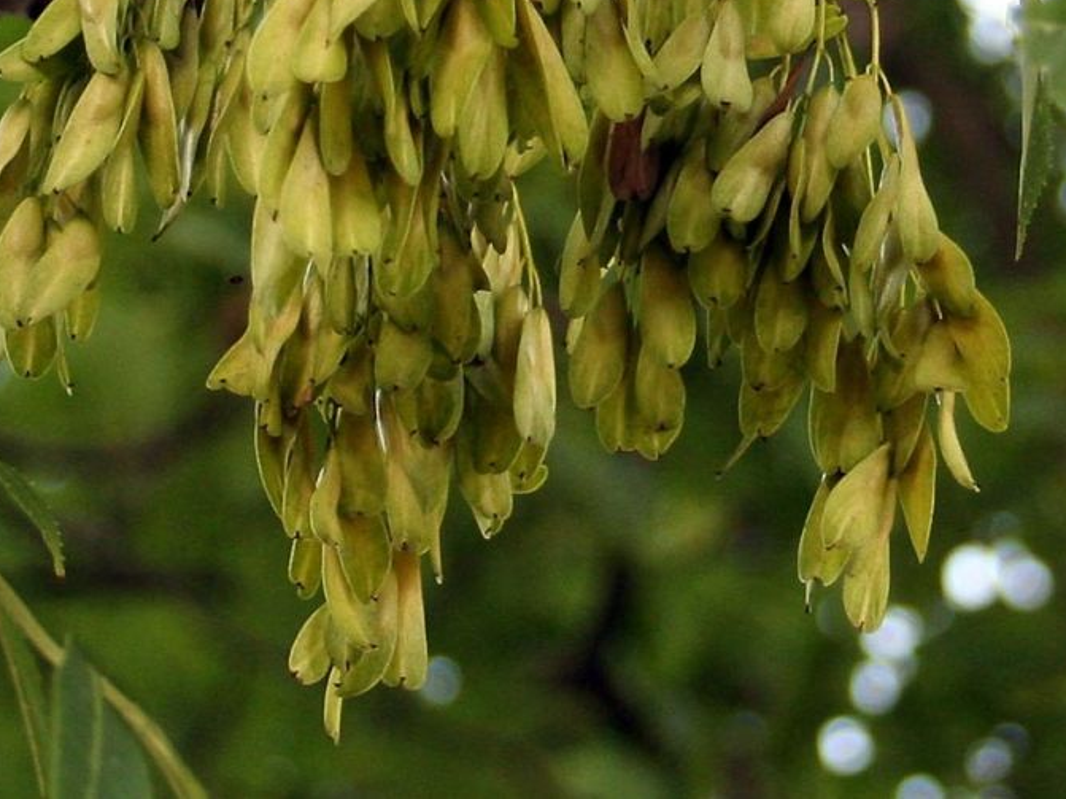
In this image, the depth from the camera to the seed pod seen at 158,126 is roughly 689 millimetres.
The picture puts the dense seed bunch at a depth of 639 millimetres.
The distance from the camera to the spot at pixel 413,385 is 648 millimetres.
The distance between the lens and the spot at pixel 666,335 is 675 millimetres.
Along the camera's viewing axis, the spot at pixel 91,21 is 689 millimetres out.
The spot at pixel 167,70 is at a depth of 699 millimetres.
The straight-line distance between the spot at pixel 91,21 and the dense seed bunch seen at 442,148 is 96 millimetres.
